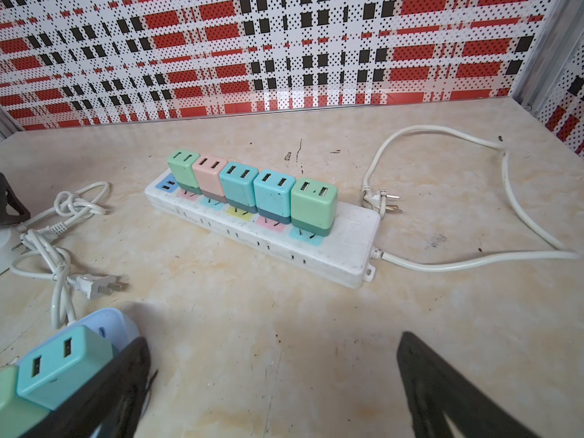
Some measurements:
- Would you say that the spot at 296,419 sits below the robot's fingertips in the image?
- yes
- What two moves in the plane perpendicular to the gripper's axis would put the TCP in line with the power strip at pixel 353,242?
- 81 millimeters to the right, then 47 millimeters down
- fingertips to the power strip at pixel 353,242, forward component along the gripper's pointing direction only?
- 143 millimeters
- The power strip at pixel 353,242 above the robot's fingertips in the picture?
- yes
